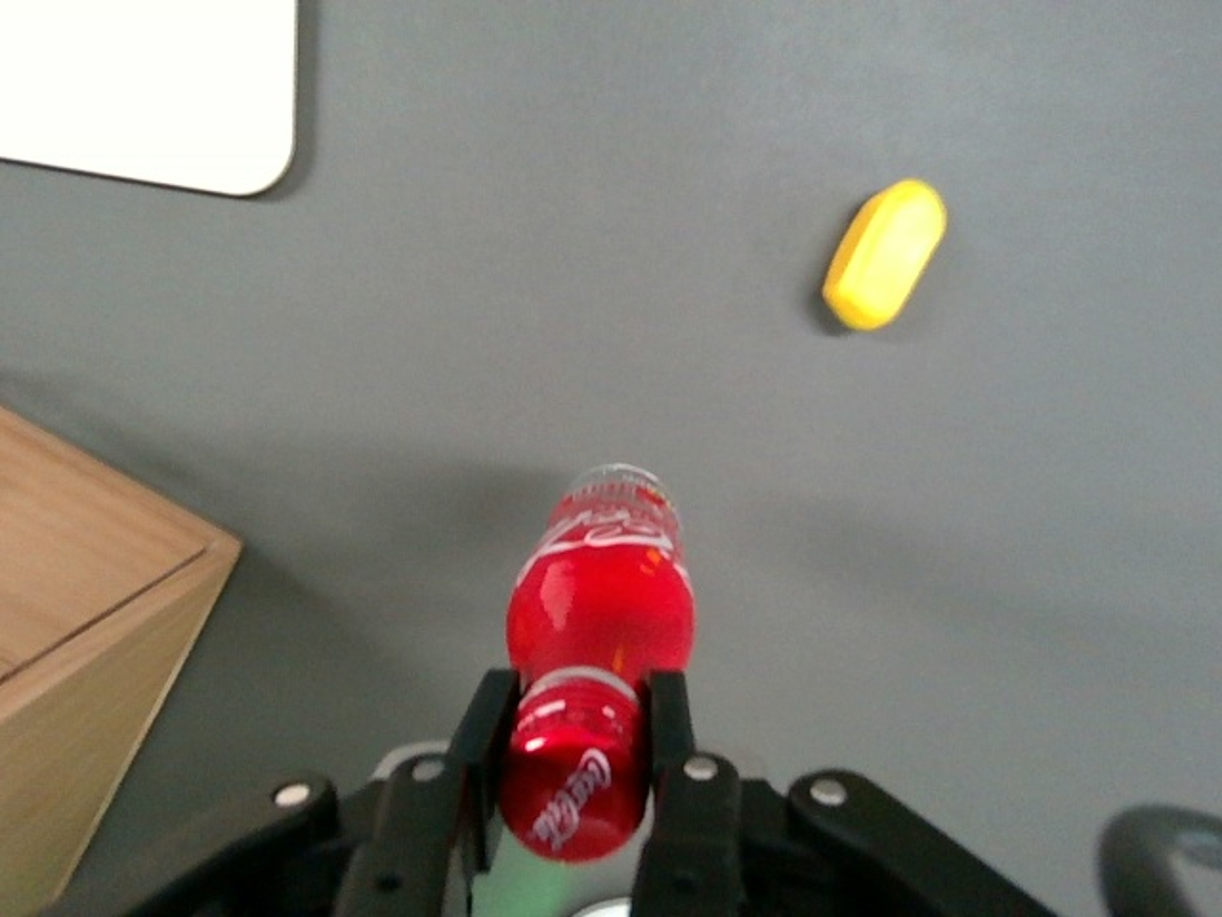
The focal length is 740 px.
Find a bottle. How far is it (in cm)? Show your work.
Location: (596, 608)
Endpoints: (510, 660), (684, 668)
Apparent span = sqrt((684 - 510)**2 + (668 - 660)**2) = 174 px
Actual span ~ 4.3 cm
Depth = focal length * actual span / apparent span = 740 * 4.3 / 174 = 18.3 cm
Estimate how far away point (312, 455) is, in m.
0.469
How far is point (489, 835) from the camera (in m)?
0.121
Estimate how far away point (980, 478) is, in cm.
46.7
